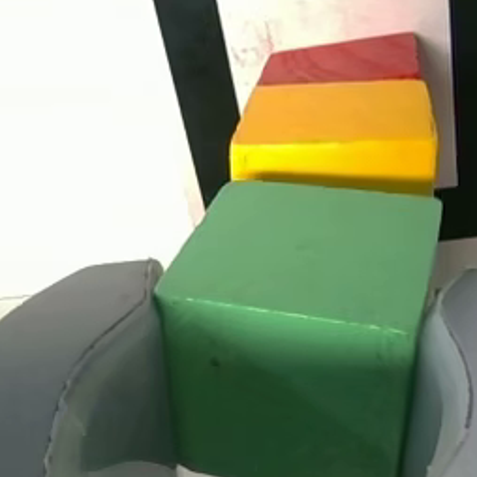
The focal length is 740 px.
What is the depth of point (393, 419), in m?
0.105
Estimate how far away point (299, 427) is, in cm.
11.1
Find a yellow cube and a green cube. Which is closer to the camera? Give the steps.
Yellow cube: pixel (337, 138), depth ≈ 14.3 cm
Green cube: pixel (301, 346), depth ≈ 10.4 cm
Compare the depths: 10.4 < 14.3
Closer to the camera: green cube
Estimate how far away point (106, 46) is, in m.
0.221
